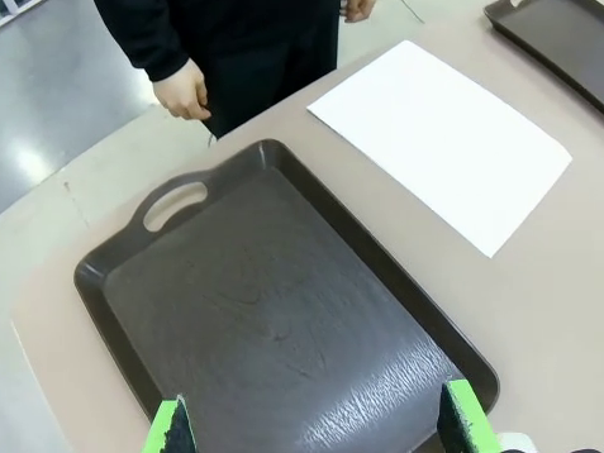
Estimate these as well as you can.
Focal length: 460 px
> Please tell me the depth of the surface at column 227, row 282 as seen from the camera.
48.0 cm
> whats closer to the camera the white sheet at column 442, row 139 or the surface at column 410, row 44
the white sheet at column 442, row 139
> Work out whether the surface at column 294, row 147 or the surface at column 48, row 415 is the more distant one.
the surface at column 48, row 415
